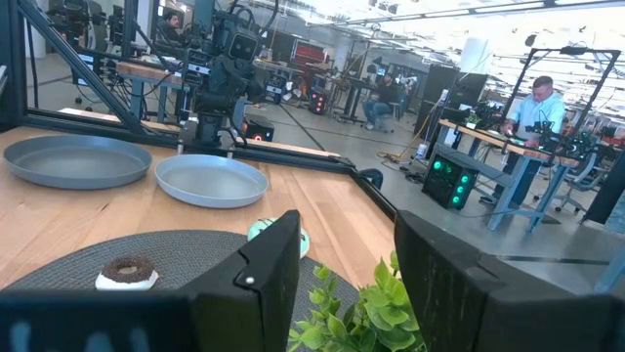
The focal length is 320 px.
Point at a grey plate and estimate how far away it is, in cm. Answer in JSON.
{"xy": [209, 181], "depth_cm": 56.6}
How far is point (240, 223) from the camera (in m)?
0.467
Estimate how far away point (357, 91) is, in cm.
463.9
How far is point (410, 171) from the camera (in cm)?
402.1
